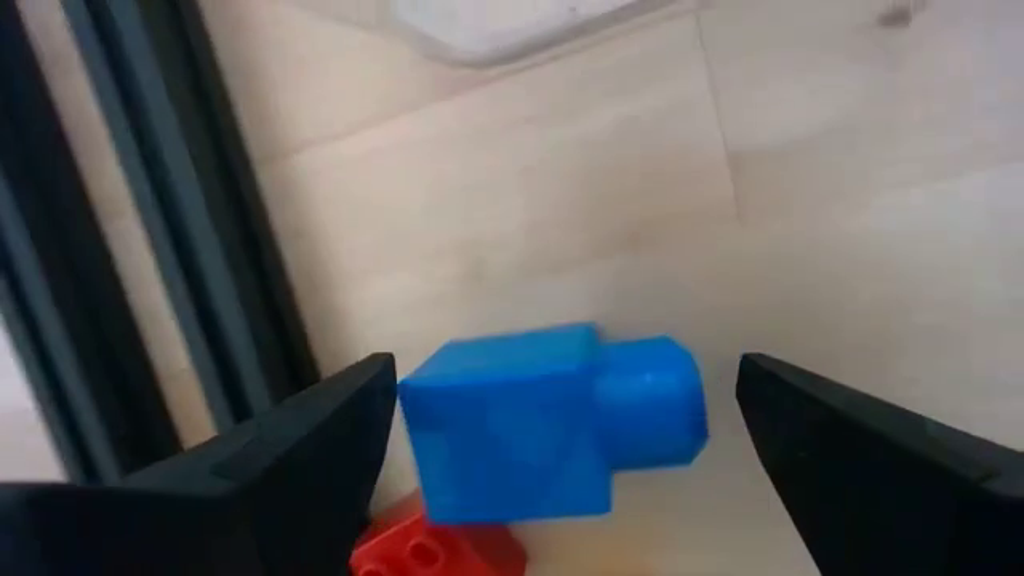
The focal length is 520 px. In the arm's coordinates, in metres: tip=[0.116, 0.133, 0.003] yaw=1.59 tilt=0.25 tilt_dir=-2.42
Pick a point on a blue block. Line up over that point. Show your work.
Blue block: pixel (544, 420)
Where the gripper would land: (564, 382)
Error right in the image ~ -0.002 m
Error up in the image ~ -0.002 m
Image right, in the arm's axes = (cos(yaw), sin(yaw)) = (cos(1.59), sin(1.59)) = (-0.019, 1.000)
Image up, in the arm's axes = (-sin(yaw), cos(yaw)) = (-1.000, -0.019)
Move = error right * image right + error up * image up = -0.002 * (-0.019, 1.000) + (-0.002) * (-1.000, -0.019) = (0.002, -0.002) m
Target = tip + move = (0.116, 0.133) + (0.002, -0.002) = (0.118, 0.131) m
Length of the move = sqrt(0.002**2 + (-0.002)**2) = 0.003 m
Already lined up (within 0.02 m)? 0.003 < 0.02, so yes
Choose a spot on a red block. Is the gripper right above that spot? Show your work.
Red block: pixel (436, 549)
Where the gripper would land: (564, 382)
Error right in the image ~ -0.030 m
Error up in the image ~ -0.041 m
Image right, in the arm's axes = (cos(yaw), sin(yaw)) = (cos(1.59), sin(1.59)) = (-0.019, 1.000)
Image up, in the arm's axes = (-sin(yaw), cos(yaw)) = (-1.000, -0.019)
Move = error right * image right + error up * image up = -0.030 * (-0.019, 1.000) + (-0.041) * (-1.000, -0.019) = (0.042, -0.029) m
Target = tip + move = (0.116, 0.133) + (0.042, -0.029) = (0.158, 0.104) m
Length of the move = sqrt(0.042**2 + (-0.029)**2) = 0.051 m
Lined up (within 0.02 m)? 0.051 >= 0.02, so no
